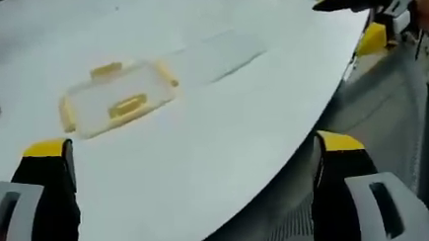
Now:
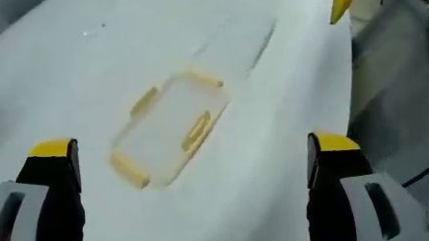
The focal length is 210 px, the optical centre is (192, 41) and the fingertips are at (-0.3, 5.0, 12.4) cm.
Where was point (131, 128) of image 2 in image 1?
[88, 88]
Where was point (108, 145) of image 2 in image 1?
[65, 91]
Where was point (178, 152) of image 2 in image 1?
[108, 118]
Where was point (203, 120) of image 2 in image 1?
[137, 99]
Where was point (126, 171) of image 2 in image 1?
[65, 114]
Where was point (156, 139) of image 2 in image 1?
[99, 102]
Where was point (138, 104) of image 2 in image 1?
[100, 69]
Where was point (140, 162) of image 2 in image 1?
[78, 112]
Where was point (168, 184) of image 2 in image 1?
[88, 137]
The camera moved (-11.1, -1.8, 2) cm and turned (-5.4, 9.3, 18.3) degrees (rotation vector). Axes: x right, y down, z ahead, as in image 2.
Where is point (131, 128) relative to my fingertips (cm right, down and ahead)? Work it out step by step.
Same point in image 1: (88, 88)
Lens distortion: too large to triangulate
Depth by eye ≈ 28.5 cm
Right of the camera ≈ -9.1 cm
Down from the camera ≈ 13.0 cm
From the fingertips = (right, down, depth) - fingertips = (-9.1, 13.0, 28.5) - (-0.3, 5.0, 12.4) = (-8.8, 8.0, 16.1) cm
If I closed now, would that point be between the fingertips? no
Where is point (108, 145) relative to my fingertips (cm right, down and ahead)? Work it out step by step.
Same point in image 1: (65, 91)
Lens distortion: too large to triangulate
Depth by eye ≈ 26.4 cm
Right of the camera ≈ -12.4 cm
Down from the camera ≈ 15.3 cm
From the fingertips = (right, down, depth) - fingertips = (-12.4, 15.3, 26.4) - (-0.3, 5.0, 12.4) = (-12.1, 10.3, 14.0) cm
If I closed now, would that point be between the fingertips? no
